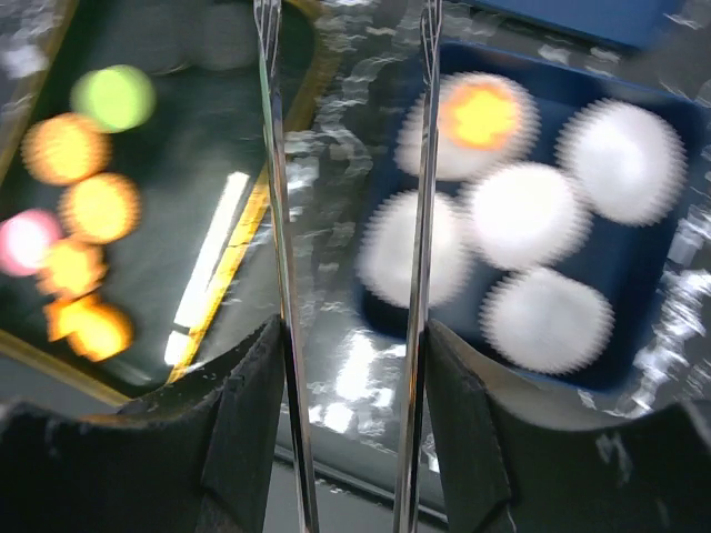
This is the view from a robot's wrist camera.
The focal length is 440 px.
Swinging the camera right or left would put the blue box near (641, 264) farther from the centre of view. Which is it?
(A) right
(B) left
Answer:
B
Which side of the orange cookie near (480, 114) is its near side to the gripper, right or left, as the camera sees it?
(A) left
(B) right
Answer:
A
